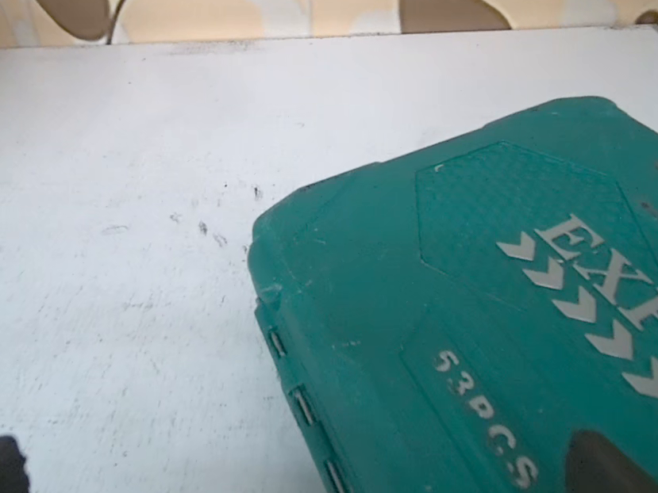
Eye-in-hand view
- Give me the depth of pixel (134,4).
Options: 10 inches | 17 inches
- 17 inches
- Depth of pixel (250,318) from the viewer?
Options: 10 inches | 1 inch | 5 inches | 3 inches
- 10 inches
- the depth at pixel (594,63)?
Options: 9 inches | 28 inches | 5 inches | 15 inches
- 15 inches
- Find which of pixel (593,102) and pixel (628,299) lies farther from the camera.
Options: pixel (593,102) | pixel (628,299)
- pixel (593,102)
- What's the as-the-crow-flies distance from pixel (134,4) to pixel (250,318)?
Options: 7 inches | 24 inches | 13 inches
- 13 inches
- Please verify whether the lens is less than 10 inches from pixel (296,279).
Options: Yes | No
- Yes
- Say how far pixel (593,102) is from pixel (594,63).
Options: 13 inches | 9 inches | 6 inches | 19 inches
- 6 inches
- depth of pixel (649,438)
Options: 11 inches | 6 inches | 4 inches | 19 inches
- 6 inches
